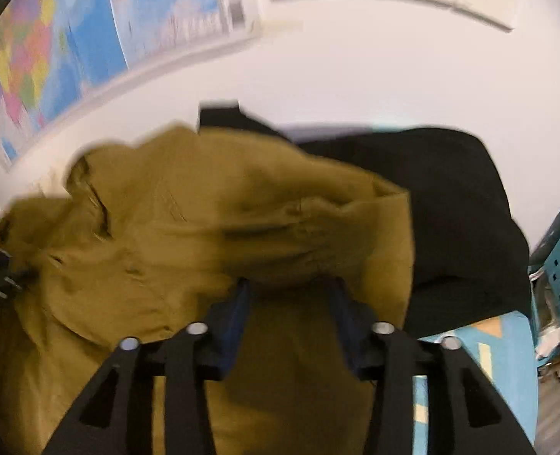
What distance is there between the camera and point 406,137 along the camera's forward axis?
197 mm

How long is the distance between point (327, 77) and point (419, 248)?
182mm

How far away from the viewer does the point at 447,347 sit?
6.0cm

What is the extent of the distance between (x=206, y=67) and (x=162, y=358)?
262 millimetres

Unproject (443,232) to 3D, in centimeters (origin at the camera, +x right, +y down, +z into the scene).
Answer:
(11.6, 0.3, 14.0)

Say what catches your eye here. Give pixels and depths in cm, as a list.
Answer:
- black garment [440, 215]: 14.5 cm

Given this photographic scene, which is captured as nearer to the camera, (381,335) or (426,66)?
(381,335)

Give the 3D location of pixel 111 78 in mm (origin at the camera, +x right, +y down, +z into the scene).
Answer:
(-229, -200, 210)

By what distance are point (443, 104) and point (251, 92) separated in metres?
0.21

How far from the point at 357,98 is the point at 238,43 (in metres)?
0.14

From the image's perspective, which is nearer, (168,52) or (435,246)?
(435,246)

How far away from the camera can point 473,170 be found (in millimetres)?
169

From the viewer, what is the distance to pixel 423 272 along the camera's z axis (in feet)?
0.44

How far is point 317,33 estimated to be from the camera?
0.17 m

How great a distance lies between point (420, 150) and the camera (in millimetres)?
186

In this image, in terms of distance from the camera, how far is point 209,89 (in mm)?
226

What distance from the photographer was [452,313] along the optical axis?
120mm

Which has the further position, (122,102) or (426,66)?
(122,102)
